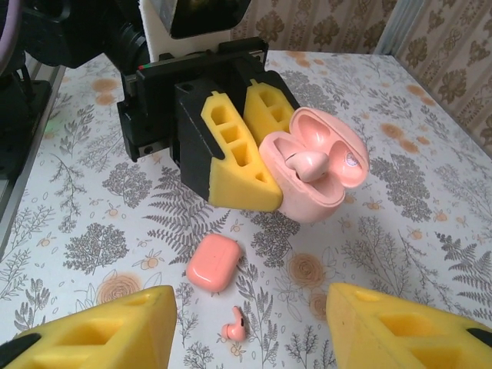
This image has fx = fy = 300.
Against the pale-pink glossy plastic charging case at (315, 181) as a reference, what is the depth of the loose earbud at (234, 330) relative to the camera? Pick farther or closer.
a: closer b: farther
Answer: b
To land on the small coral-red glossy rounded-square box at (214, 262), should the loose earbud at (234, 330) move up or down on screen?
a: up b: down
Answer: a
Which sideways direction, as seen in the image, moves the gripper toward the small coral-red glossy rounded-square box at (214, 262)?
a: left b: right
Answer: a
